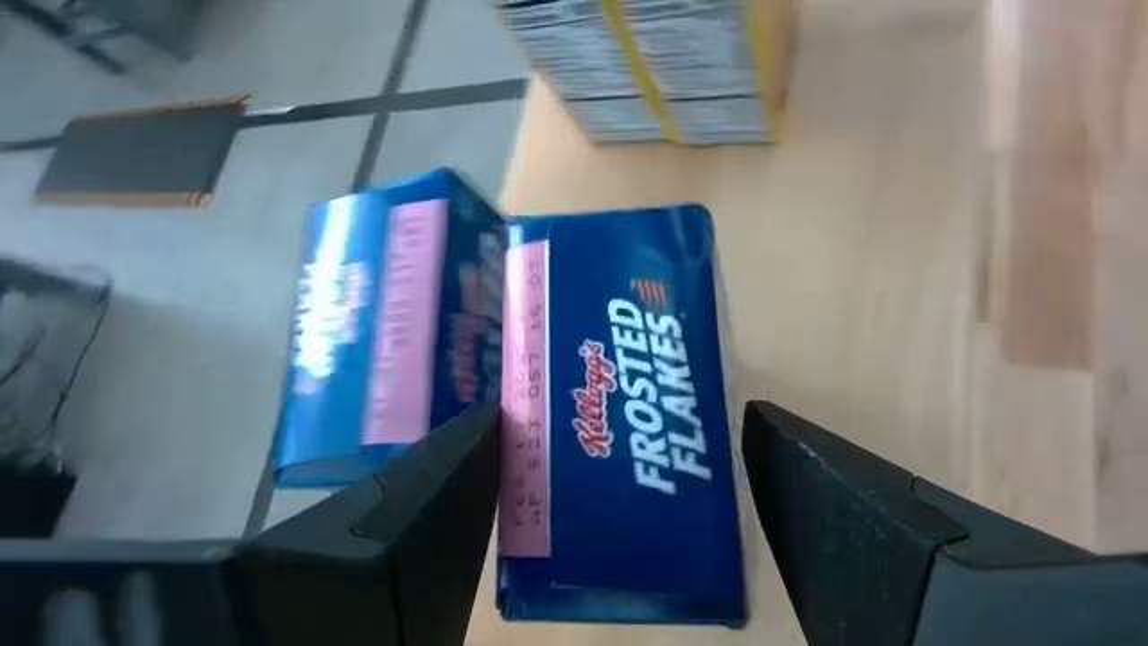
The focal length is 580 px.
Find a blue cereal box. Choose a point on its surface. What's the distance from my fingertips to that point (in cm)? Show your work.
Where the fingertips would meet: pixel (631, 429), depth ~ 11.0 cm
Blue cereal box: pixel (619, 535), depth ~ 9.1 cm
Forward = object depth - fingertip depth = 9.1 - 11.0 = -1.9 cm
Right of the fingertips ~ -0.3 cm
Down from the fingertips ~ 1.4 cm
Distance = sqrt(forward**2 + right**2 + down**2) = sqrt((-1.9)**2 + (-0.3)**2 + 1.4**2) = 2.4 cm
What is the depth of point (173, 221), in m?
2.283
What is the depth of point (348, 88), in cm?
206.0
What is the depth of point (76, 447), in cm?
211.2
